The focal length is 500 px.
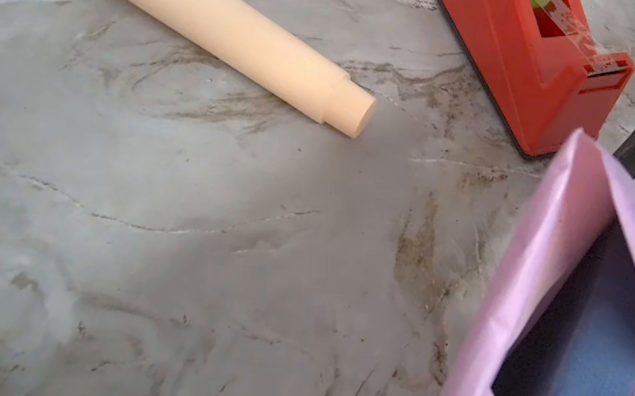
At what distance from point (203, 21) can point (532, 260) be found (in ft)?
0.787

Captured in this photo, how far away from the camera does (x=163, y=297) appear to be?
242mm

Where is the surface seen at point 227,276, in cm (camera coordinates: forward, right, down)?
(24.8, -3.8, 3.4)

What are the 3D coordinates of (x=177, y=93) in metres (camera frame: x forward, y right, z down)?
(0.299, -0.072, -0.053)

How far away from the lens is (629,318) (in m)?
0.104

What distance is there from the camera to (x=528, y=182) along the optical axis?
289 millimetres

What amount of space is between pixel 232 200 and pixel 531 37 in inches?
7.42

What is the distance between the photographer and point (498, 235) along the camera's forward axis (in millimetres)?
269

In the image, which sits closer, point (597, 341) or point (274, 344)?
point (597, 341)

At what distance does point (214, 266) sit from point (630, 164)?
0.604 feet

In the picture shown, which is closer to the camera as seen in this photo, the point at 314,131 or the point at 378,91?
the point at 314,131

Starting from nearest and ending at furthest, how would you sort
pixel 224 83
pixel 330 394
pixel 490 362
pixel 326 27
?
pixel 490 362 → pixel 330 394 → pixel 224 83 → pixel 326 27

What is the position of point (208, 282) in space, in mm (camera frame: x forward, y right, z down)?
(247, -46, 36)

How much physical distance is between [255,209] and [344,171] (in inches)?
2.04

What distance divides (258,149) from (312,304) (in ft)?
0.287

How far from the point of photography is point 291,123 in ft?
0.971

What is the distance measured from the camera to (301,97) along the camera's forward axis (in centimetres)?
28.3

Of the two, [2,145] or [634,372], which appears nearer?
[634,372]

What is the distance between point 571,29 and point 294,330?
0.220 meters

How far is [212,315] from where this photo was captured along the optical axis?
239 millimetres

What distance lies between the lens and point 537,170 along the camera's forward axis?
0.964ft

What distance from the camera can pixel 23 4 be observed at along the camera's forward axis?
0.322 metres

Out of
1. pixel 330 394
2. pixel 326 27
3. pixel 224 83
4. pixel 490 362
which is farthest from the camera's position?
pixel 326 27
